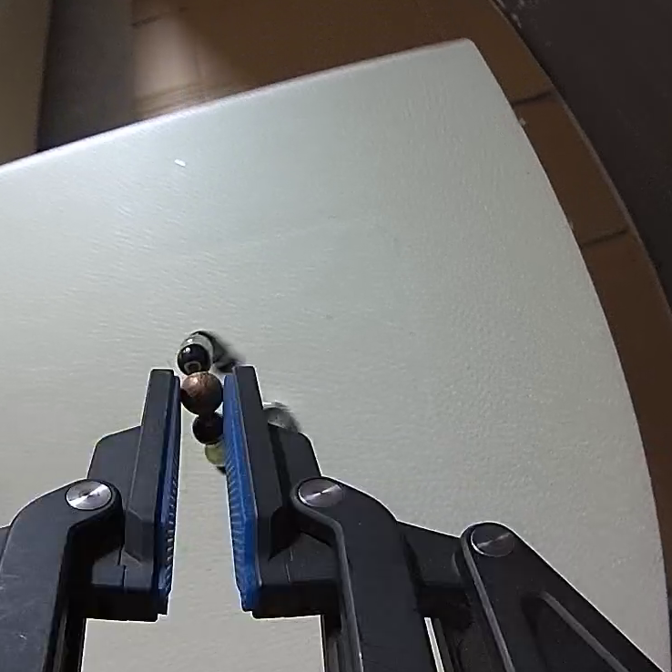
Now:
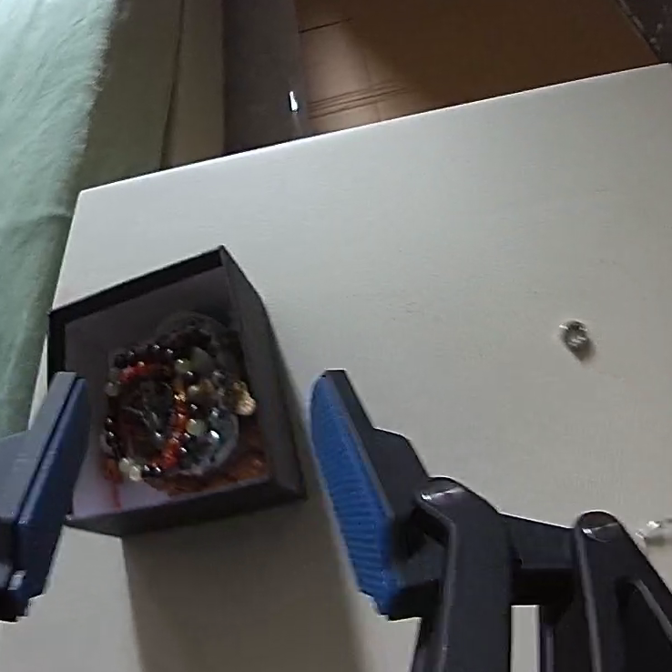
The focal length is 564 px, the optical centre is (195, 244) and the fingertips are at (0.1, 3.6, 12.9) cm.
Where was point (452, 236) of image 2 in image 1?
[126, 275]
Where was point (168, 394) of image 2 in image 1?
out of view
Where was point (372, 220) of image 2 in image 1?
[47, 257]
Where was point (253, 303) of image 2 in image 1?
out of view
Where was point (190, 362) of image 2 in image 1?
out of view
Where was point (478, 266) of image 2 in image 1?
[150, 314]
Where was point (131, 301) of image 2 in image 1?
out of view
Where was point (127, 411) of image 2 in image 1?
out of view
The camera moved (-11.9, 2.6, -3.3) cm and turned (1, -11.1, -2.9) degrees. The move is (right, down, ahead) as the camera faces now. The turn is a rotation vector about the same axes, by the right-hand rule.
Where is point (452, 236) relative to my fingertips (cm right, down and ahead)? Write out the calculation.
Match in image 1: (126, 275)
Lens distortion: too large to triangulate
Estimated depth ~ 28.0 cm
Right of the camera ~ 13.7 cm
Down from the camera ~ -0.5 cm
Offset = (right, down, depth) - fingertips = (13.7, -0.5, 28.0) - (0.1, 3.6, 12.9) = (13.6, -4.1, 15.1) cm
Between the fingers? no
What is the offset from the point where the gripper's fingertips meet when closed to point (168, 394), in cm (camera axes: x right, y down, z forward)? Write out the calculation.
Match in image 1: out of view, so can't triangulate
Estimated depth ~ 26.8 cm
Right of the camera ~ -1.3 cm
Down from the camera ~ 7.3 cm
Offset = (right, down, depth) - fingertips = (-1.3, 7.3, 26.8) - (0.1, 3.6, 12.9) = (-1.4, 3.7, 13.9) cm
Between the fingers? no
